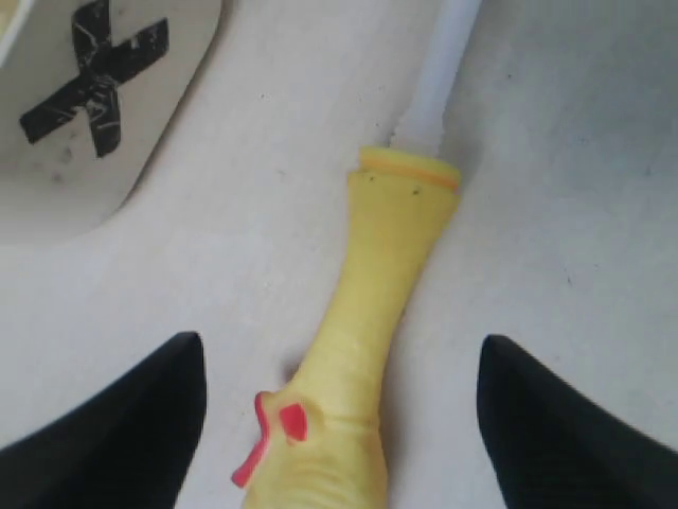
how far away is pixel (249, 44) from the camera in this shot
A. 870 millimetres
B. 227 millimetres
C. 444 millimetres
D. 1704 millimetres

B

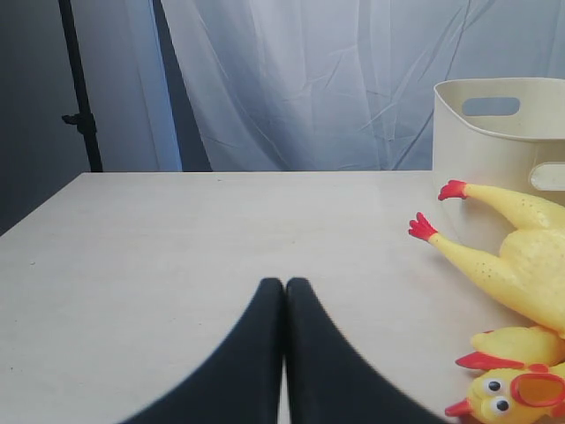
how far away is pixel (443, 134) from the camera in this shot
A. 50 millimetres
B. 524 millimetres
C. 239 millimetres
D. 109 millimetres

B

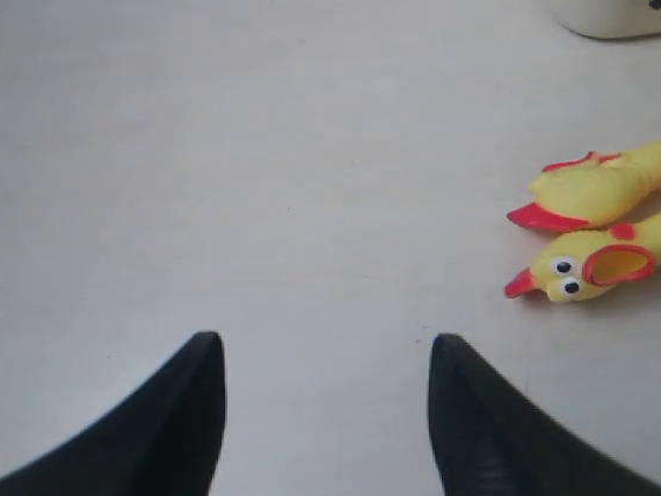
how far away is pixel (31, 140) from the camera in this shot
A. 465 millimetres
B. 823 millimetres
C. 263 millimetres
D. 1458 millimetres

A

